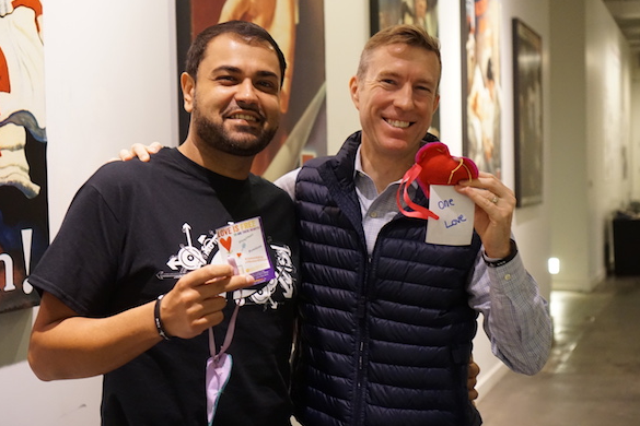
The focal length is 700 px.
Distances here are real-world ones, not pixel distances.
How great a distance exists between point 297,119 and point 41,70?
1.38m

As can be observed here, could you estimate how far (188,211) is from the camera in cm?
162

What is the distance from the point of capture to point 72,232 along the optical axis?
1.45m

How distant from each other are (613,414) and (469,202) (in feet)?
13.2

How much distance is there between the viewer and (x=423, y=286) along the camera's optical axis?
175cm

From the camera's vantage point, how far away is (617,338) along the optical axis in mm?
7281

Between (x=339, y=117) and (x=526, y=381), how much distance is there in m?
3.27

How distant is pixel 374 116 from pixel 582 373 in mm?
4888

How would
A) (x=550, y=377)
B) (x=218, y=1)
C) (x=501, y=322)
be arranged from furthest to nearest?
(x=550, y=377) > (x=218, y=1) > (x=501, y=322)

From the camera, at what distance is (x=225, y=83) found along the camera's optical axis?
1.71 metres

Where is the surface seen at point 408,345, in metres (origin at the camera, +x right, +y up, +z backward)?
(0.22, -0.33, -1.75)

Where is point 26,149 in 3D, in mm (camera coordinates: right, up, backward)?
(-749, 164, -1780)

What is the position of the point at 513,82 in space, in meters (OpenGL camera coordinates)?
(1.70, 1.15, -6.11)

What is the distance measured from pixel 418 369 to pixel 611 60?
12.5 m

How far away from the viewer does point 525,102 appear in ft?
20.8

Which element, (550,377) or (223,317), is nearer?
(223,317)

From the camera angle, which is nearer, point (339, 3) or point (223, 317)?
point (223, 317)

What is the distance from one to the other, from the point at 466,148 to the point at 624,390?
2.37 meters

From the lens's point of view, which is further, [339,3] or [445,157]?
[339,3]

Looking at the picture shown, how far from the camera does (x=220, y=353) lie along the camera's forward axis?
155 centimetres

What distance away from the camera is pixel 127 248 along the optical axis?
1.53 metres

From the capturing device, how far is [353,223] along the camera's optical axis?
180cm

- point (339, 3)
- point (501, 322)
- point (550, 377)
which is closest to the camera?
point (501, 322)
